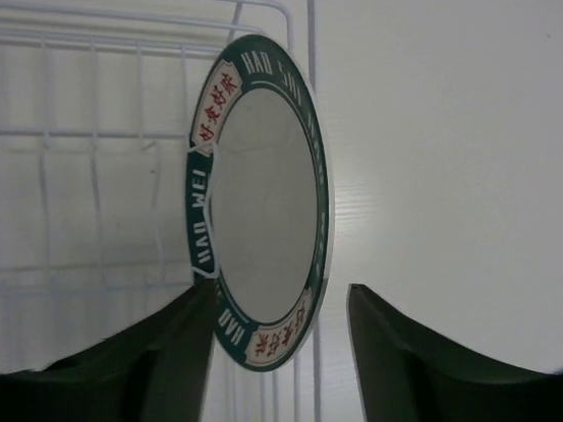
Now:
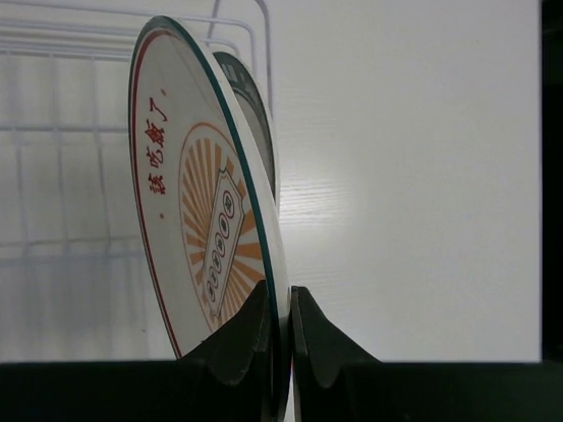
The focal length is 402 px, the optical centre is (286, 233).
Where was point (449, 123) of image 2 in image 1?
[512, 131]
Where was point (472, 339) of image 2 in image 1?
hidden
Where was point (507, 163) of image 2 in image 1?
out of view
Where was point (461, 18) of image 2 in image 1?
[529, 8]
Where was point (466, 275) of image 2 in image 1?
[529, 310]
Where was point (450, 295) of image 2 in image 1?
[509, 334]
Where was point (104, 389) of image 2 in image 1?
on the gripper
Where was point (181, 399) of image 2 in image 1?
on the gripper
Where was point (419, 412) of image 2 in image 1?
on the gripper
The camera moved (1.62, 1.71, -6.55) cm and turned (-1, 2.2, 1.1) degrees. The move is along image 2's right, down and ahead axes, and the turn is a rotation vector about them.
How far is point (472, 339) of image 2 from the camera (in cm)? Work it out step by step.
Same point in image 1: hidden, so can't triangulate
Depth ≈ 49.0 cm
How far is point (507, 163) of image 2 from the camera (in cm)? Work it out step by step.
Same point in image 1: out of view, so can't triangulate
Depth ≈ 48.9 cm
